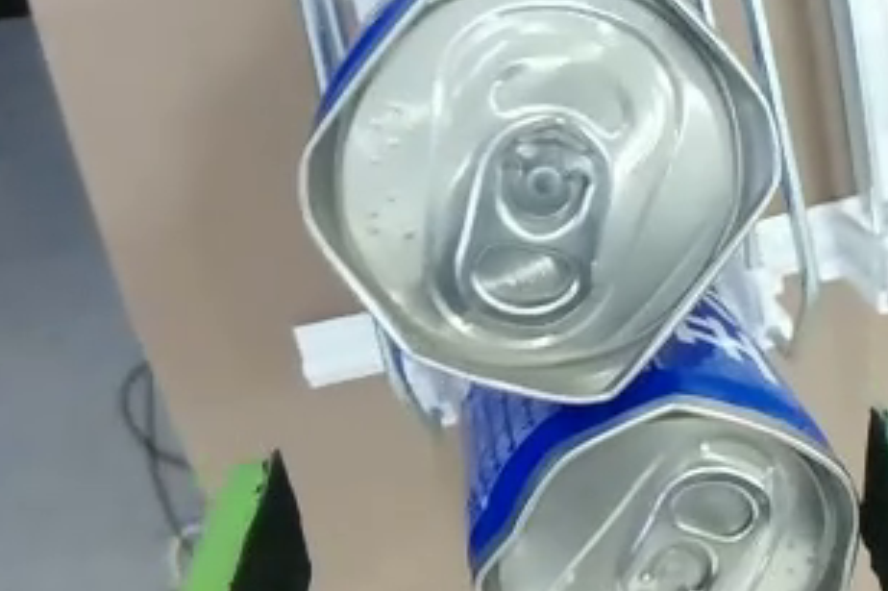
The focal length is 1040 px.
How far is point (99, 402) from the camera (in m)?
1.206
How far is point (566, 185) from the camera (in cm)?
11.6
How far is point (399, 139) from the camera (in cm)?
11.2
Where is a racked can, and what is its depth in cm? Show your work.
Location: (664, 534)
Endpoints: (480, 589), (829, 453)
Size in pixels = √((829 − 480)² + (589 − 453)²) = 375 px
Physical size ≈ 4.8 cm
Distance = focal length × physical size / size in pixels = 1040 × 4.8 / 375 = 13.3 cm
